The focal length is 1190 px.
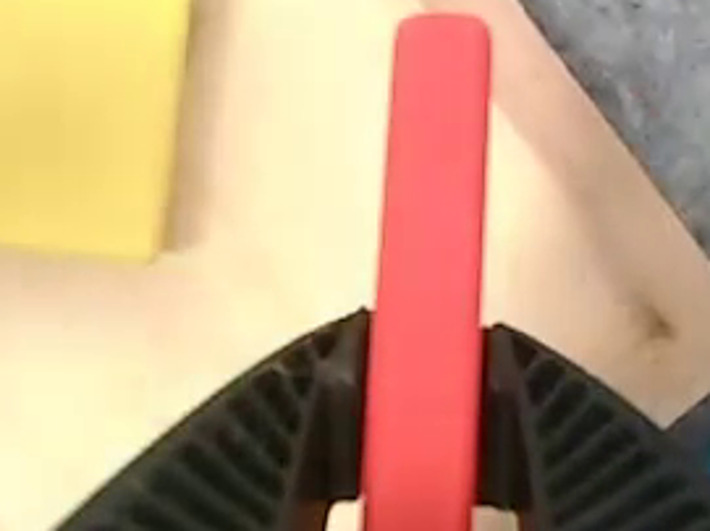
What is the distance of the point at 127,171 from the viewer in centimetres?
15.6

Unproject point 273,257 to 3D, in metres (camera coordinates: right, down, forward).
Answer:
(-0.011, -0.001, 0.165)

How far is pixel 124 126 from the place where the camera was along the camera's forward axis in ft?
0.51

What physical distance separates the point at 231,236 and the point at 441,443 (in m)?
0.07

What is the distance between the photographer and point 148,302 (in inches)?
6.51

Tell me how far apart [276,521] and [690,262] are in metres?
0.09

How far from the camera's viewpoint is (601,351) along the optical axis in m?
0.17

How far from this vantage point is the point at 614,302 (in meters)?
0.17

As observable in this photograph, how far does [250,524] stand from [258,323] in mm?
70

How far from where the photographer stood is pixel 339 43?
16.0 centimetres

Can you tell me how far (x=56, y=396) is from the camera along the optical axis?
0.17 meters

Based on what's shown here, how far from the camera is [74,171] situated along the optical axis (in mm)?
155

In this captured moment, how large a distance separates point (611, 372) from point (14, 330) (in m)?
0.08

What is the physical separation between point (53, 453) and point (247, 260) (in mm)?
37

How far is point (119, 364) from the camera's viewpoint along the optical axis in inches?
6.57

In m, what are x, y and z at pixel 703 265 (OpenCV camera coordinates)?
(0.048, 0.000, 0.162)

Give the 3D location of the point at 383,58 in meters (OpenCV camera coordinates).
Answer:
(0.004, -0.028, 0.161)

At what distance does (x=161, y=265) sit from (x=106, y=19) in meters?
0.03
